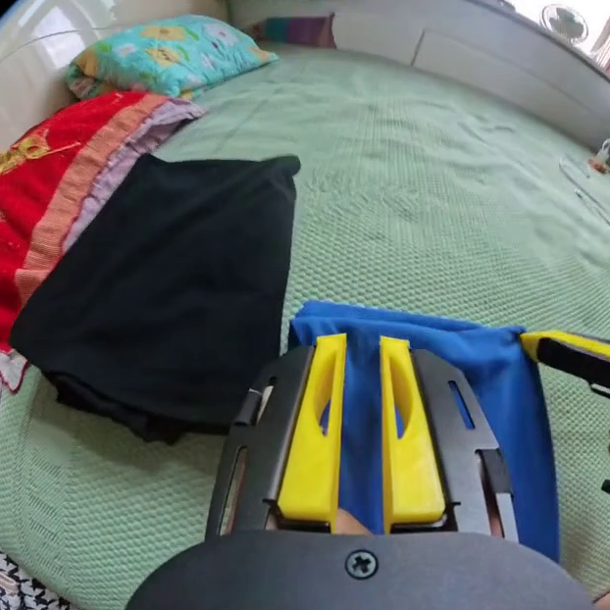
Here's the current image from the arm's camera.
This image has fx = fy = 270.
[request] What's the camera's distance to the spot at pixel (384, 134)?
A) 10in
B) 31in
C) 14in
D) 21in
[reply] D) 21in
[request] does the camera sit more than 5.6in from the spot at pixel (569, 328)
A) Yes
B) No
[reply] A) Yes
[request] depth from camera for the spot at pixel (220, 262)
A) 12in
B) 26in
[reply] A) 12in
[request] Say the depth of the spot at pixel (547, 288).
A) 18in
B) 6in
C) 13in
D) 9in
[reply] C) 13in
